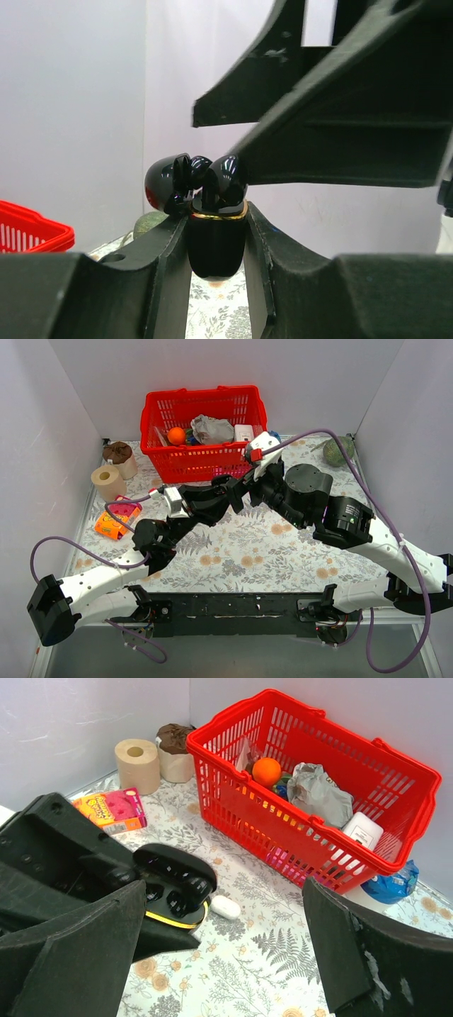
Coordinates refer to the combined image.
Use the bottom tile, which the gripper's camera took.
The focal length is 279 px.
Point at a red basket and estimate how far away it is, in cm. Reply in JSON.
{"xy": [248, 819], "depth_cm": 59.6}
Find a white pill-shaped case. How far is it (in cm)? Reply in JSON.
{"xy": [225, 905], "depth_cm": 58.6}
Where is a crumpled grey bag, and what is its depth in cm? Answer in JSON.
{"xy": [318, 794], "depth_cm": 63.5}
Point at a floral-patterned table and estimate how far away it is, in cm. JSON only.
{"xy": [283, 961], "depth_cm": 56.2}
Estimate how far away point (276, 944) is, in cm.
57.9
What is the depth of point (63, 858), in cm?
18.1
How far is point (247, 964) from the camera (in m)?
0.55
